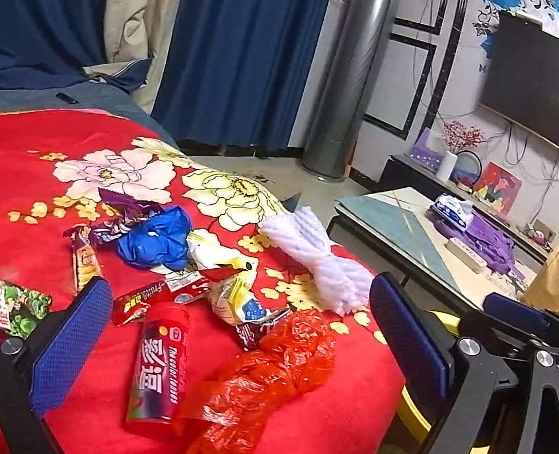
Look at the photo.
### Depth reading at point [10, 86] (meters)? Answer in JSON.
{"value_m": 0.86}

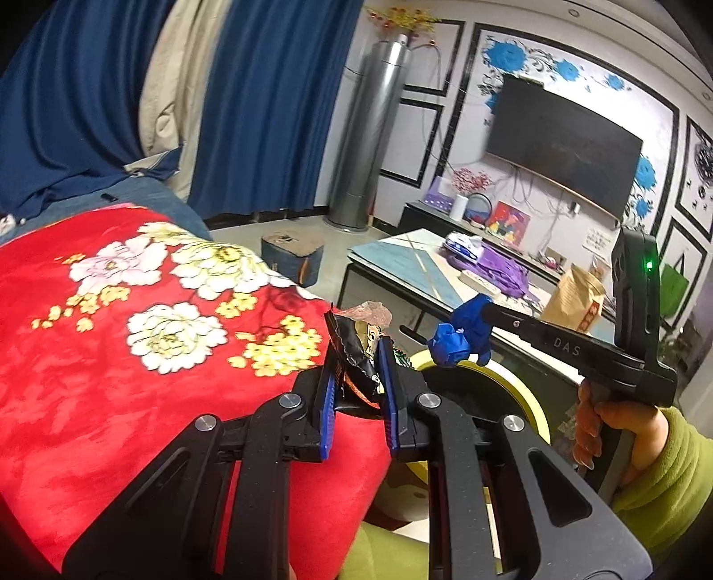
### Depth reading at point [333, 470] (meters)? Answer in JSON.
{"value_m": 0.17}

